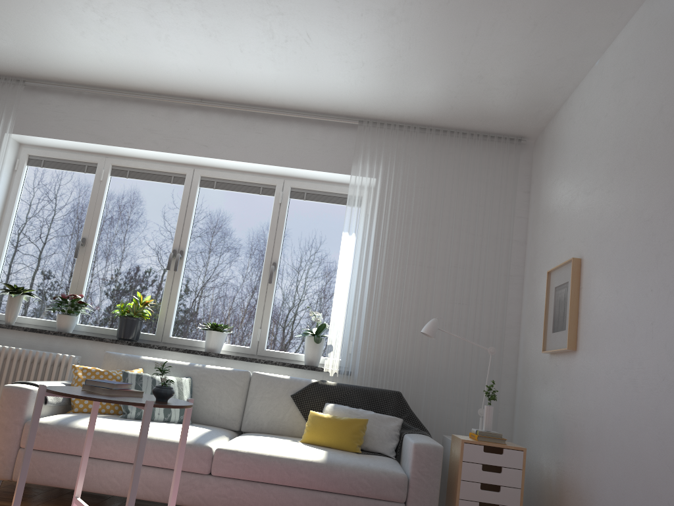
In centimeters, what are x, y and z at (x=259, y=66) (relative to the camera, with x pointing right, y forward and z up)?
(-54, 405, 137)

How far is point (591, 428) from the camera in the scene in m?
2.90

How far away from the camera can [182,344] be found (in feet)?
15.0

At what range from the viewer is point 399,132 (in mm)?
4590

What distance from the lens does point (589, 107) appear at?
11.5 ft

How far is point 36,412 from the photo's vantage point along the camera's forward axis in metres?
2.33

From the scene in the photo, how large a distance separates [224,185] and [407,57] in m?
1.92

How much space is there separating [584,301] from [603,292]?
240 mm

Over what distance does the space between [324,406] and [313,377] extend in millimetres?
457

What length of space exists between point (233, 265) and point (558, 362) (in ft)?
8.43

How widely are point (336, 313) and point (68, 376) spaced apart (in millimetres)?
1950

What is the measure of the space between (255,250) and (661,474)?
3.30 metres

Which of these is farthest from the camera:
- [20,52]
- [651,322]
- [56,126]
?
[56,126]

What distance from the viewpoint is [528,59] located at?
3.54m

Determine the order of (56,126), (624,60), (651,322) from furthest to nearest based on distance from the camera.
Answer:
(56,126) → (624,60) → (651,322)

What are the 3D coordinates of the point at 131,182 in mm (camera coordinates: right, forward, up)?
(-1725, 4895, 679)

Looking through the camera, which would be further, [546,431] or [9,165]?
[9,165]

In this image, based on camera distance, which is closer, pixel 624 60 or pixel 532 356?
pixel 624 60

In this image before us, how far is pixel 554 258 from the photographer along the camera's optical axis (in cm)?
378

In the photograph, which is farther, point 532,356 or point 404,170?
point 404,170

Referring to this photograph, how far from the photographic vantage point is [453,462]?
10.7 feet

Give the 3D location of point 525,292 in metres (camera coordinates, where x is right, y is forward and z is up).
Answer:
(1.40, 4.34, -0.22)

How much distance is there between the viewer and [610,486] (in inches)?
103
